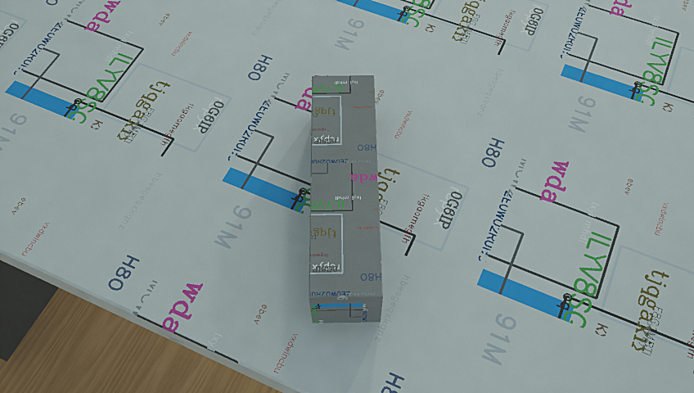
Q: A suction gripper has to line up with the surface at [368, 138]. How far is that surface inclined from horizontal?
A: 0°
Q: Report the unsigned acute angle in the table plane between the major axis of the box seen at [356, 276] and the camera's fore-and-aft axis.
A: 0°
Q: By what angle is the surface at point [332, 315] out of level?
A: 90°
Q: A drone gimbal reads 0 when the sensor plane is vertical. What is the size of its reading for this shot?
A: 60°
